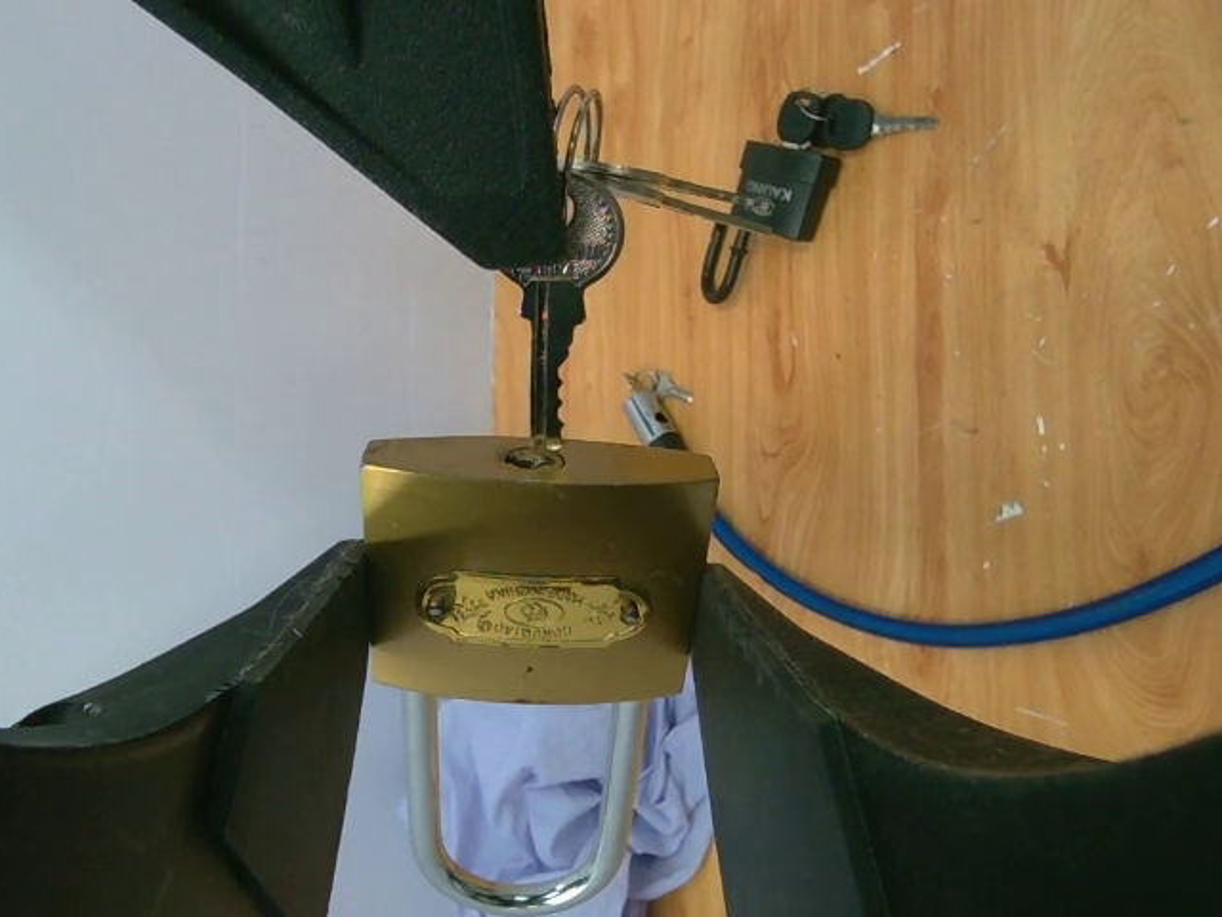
Prompt: When pixel columns are numbered from the right, which object has the smaller column index, the small black padlock seen at column 785, row 176 or the unreadable nameplate seen at column 487, row 610?
Response: The small black padlock.

Prompt: Which side of the small black padlock seen at column 785, row 176 needs a block so the unreadable nameplate seen at column 487, row 610 can't slide sideways into it, left or right, from the camera's view?
Response: Left.

